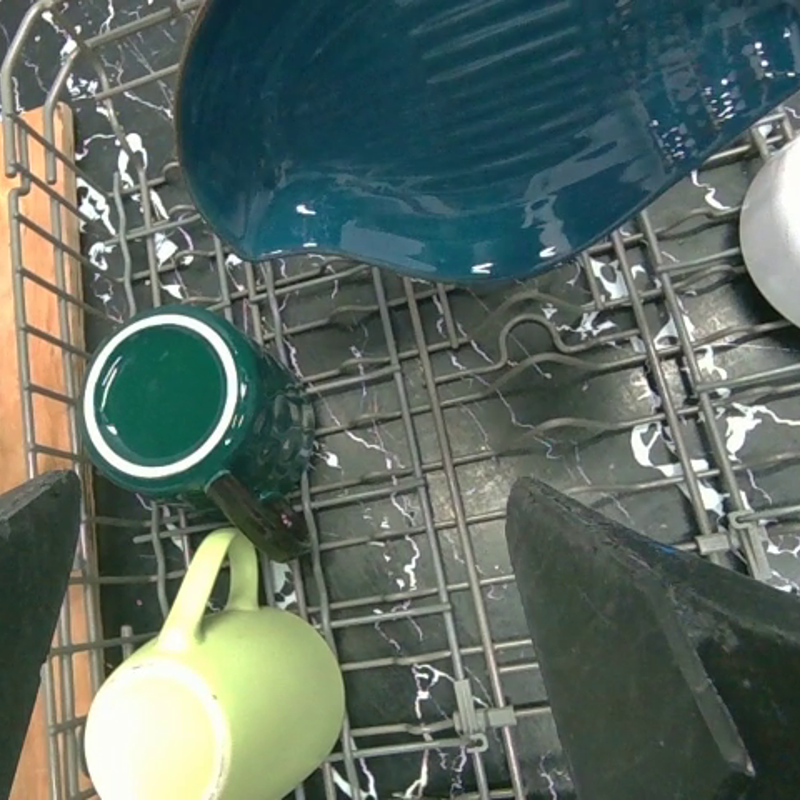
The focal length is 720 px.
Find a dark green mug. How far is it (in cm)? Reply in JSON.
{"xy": [199, 415], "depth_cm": 28.9}
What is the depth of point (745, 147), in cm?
33.7
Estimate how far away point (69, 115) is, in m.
0.461
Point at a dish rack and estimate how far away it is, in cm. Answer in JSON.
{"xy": [617, 379], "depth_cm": 33.6}
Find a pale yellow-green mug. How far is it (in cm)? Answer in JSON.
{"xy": [214, 720], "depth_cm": 24.3}
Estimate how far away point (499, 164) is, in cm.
24.7
